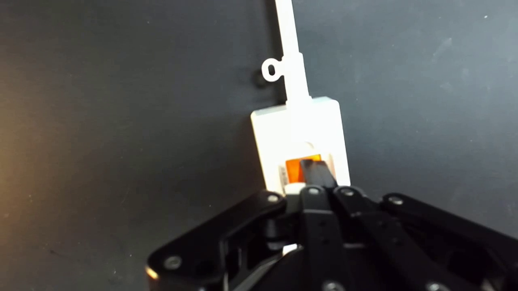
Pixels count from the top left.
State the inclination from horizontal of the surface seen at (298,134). About 8°
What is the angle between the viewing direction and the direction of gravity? About 13°
